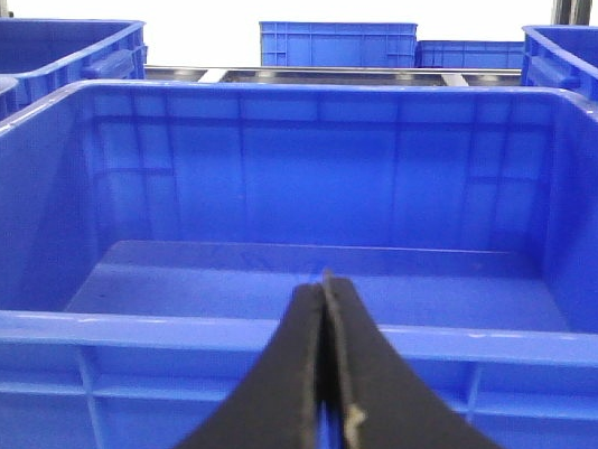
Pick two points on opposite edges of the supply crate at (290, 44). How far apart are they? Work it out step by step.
Physical size ~ 41.8 cm
Edge pixels: (261, 43), (414, 45)
Size in pixels = sqrt((414 - 261)**2 + (45 - 43)**2) = 153 px
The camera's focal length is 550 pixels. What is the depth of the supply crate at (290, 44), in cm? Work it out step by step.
Distance from the camera = focal length * physical size / size in pixels = 550 * 41.8 / 153 = 150.3 cm
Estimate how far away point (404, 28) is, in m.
1.479
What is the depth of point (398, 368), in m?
0.080
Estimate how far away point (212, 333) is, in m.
0.191
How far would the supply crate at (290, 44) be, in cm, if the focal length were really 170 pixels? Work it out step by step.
Distance from the camera = focal length * physical size / size in pixels = 170 * 41.8 / 153 = 46.4 cm
